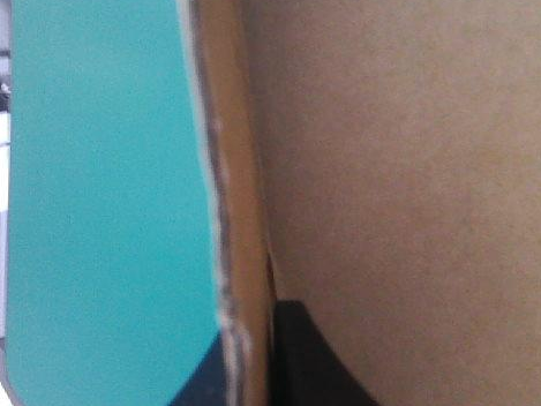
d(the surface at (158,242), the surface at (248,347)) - 30.1 centimeters
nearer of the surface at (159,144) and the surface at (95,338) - The surface at (159,144)
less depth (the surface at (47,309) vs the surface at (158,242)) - The surface at (158,242)
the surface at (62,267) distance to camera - 47.0 centimeters
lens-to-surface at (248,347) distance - 9.6 centimeters
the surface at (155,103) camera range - 35.2 centimeters
